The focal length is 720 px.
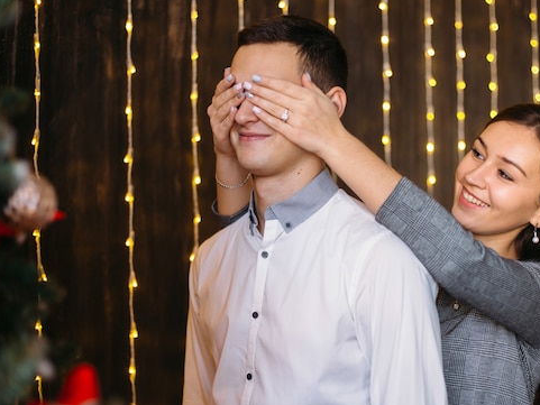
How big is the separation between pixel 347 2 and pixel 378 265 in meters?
2.05

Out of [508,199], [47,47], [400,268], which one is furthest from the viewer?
[47,47]

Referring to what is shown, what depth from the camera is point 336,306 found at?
4.54ft

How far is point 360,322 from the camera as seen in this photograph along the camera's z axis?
4.49ft

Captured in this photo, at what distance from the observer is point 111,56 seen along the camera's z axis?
295cm

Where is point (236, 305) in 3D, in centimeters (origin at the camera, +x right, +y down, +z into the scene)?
(-7, 22, 154)

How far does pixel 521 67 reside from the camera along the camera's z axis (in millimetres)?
3418

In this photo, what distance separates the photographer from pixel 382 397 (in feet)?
4.32

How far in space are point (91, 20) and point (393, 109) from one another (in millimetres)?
1338

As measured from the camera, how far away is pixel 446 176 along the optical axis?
130 inches

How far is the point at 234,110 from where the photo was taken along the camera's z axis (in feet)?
5.08

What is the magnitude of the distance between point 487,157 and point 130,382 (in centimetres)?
182

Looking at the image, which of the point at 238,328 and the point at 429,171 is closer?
the point at 238,328

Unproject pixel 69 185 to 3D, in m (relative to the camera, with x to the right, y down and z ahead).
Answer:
(-0.80, -0.07, 2.92)

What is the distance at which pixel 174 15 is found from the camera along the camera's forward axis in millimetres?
2999

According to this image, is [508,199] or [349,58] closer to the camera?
[508,199]

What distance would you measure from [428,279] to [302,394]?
34 centimetres

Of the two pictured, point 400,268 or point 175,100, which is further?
point 175,100

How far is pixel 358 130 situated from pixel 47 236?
1372mm

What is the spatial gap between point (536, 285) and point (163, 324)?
5.70 feet

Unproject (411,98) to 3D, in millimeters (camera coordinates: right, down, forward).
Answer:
(638, -471, 3241)

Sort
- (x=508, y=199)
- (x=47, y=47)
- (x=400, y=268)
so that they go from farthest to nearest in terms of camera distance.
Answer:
(x=47, y=47) → (x=508, y=199) → (x=400, y=268)

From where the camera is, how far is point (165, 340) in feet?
9.71
